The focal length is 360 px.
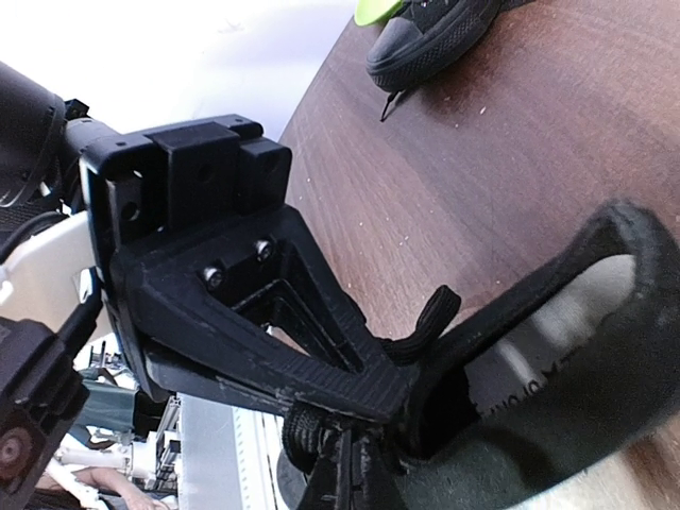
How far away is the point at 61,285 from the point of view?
0.086 meters

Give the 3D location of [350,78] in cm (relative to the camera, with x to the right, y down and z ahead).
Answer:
(0.5, -20.0, 38.1)

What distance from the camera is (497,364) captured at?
0.410 feet

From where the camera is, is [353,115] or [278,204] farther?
[353,115]

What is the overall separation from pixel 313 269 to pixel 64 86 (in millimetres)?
654

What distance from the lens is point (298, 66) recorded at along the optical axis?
51.8cm

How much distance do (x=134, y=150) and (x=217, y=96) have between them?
20.96 inches

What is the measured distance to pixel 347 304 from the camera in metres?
0.113

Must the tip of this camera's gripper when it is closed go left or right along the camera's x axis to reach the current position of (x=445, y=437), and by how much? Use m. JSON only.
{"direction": "right", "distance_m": 0.031}

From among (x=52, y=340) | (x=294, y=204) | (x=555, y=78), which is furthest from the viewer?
(x=294, y=204)

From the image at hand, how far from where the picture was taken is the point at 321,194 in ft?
1.168

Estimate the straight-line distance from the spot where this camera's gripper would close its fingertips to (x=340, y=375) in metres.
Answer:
0.022

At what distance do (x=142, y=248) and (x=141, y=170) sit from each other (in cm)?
2.2

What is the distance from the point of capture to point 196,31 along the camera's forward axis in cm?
45.5

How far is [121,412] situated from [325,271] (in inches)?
106.42

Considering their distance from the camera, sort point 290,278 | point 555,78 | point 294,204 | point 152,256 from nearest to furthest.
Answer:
point 152,256 → point 290,278 → point 555,78 → point 294,204

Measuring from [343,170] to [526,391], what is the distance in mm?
261

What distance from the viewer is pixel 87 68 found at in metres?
0.441

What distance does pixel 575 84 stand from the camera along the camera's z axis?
0.464 feet

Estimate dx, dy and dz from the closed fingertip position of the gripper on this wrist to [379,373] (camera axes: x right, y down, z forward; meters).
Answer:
(0.008, -0.020, 0.006)

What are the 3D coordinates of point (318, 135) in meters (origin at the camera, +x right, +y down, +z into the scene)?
(-0.032, -0.139, 0.412)

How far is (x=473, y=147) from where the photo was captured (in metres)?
0.197

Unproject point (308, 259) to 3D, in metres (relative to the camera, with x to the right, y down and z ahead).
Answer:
(-0.012, 0.002, 0.117)

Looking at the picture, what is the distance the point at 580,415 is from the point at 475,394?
4.9 cm

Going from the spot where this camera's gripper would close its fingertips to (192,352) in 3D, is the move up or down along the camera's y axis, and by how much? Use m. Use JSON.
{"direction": "up", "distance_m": 0.027}

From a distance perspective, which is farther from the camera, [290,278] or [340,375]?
[290,278]

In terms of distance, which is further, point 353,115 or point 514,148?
point 353,115
